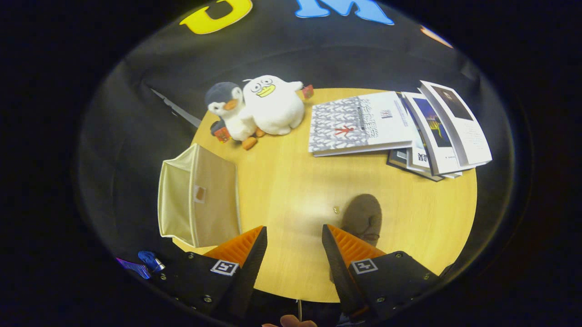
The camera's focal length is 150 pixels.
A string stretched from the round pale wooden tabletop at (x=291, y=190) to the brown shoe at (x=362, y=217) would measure 19.7 cm.
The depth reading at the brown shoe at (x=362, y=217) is 25.3 cm.
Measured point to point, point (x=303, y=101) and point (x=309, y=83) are 14.3 cm apart.
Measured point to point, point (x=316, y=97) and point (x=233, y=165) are 40.3 cm apart.
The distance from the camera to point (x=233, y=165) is 45.7 cm.
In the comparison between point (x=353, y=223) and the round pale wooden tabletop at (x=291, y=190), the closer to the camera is point (x=353, y=223).
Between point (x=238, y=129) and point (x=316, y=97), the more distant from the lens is point (x=316, y=97).
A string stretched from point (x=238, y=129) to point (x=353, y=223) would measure 40.4 cm.
